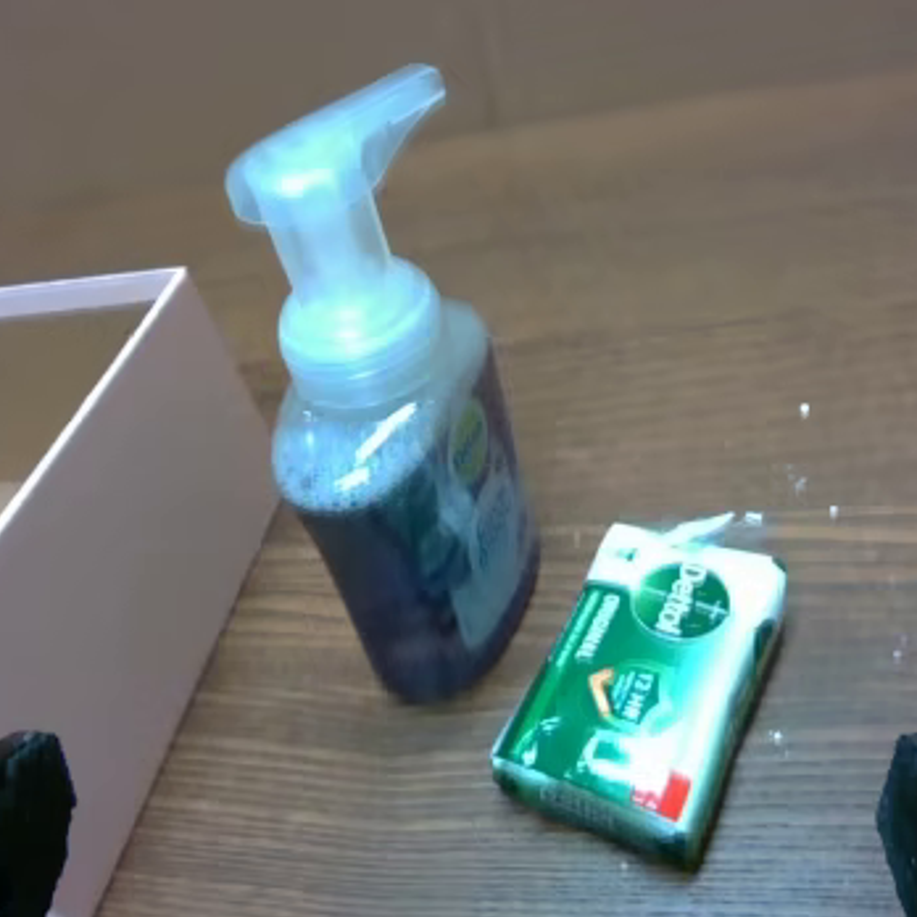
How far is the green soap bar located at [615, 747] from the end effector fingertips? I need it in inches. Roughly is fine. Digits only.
5
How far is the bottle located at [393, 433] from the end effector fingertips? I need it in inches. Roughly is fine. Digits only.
5
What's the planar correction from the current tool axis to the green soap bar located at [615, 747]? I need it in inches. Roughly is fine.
right by 2, down by 3
